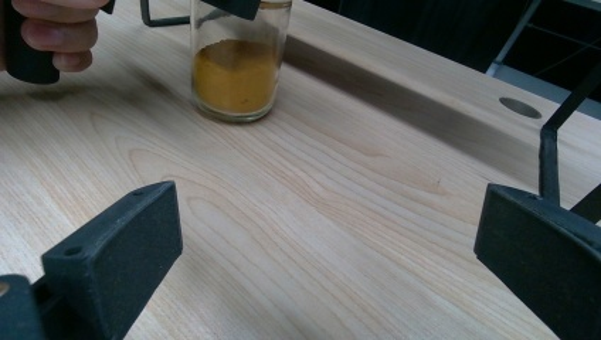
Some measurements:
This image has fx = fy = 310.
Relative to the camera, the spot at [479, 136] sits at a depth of 41.3 cm.
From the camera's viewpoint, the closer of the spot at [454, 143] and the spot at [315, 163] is the spot at [315, 163].
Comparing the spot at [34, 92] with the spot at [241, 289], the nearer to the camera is the spot at [241, 289].
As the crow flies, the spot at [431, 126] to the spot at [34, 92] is 45.4 cm.
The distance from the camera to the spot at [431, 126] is 41.1 cm.
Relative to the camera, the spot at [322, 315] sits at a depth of 18.9 cm.
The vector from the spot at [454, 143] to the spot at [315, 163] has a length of 19.9 cm.
